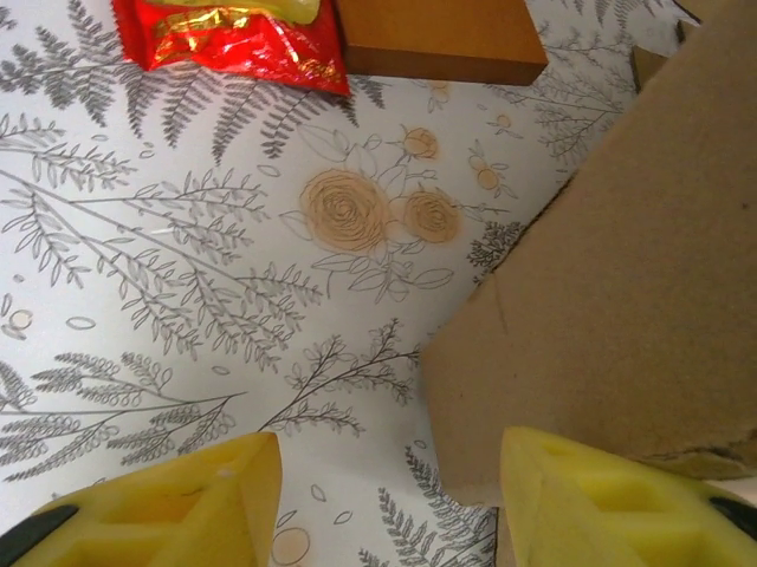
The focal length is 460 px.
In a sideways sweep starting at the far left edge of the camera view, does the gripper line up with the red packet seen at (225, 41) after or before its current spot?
Before.
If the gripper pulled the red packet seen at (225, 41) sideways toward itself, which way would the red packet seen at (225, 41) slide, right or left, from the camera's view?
Right.
